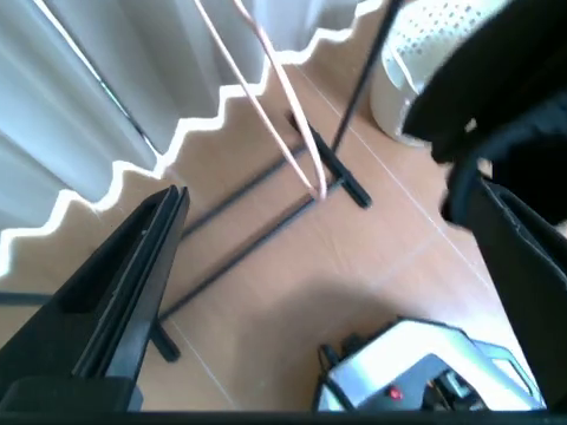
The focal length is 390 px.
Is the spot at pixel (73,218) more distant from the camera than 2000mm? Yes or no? No.
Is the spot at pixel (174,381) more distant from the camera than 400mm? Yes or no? Yes.
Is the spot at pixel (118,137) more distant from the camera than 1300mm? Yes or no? No.
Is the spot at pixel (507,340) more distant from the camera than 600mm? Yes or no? Yes.
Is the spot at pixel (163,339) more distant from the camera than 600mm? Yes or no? Yes.
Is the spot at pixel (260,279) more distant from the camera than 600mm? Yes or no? Yes.
